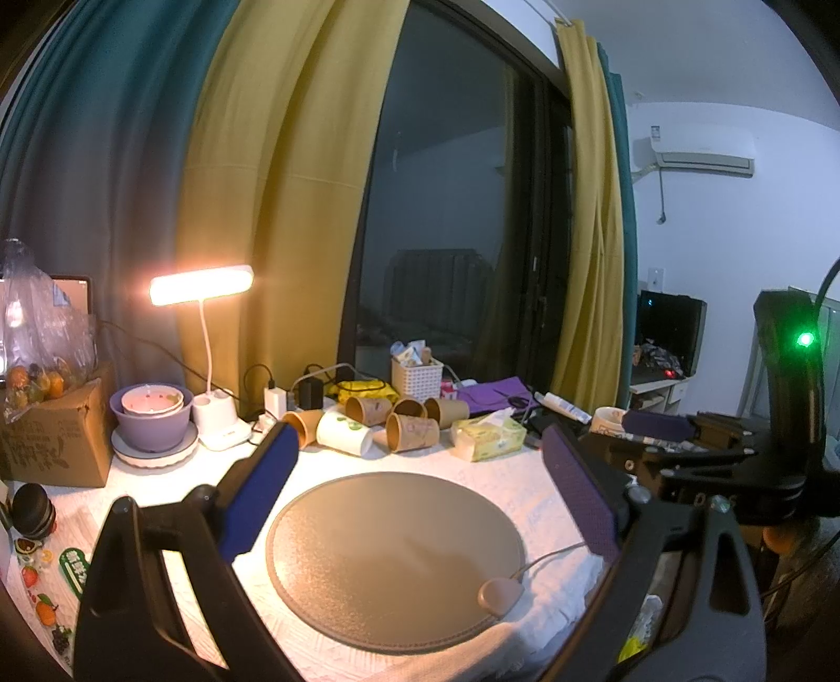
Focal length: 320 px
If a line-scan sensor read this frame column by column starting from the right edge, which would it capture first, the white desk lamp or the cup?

the cup

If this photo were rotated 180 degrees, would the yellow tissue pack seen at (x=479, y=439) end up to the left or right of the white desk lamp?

left

